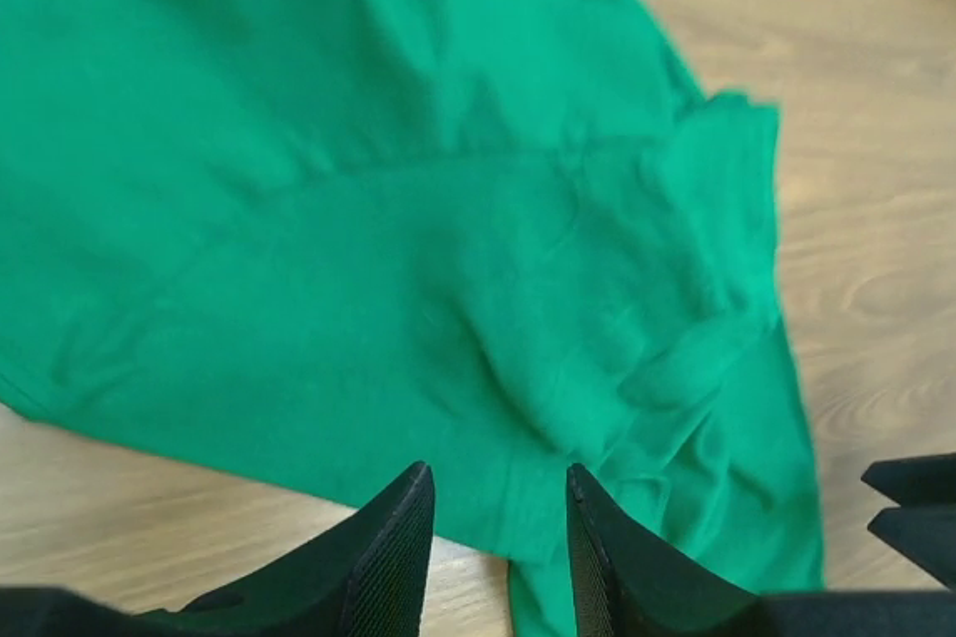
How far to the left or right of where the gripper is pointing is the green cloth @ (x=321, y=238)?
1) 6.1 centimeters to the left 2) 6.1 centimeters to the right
1)
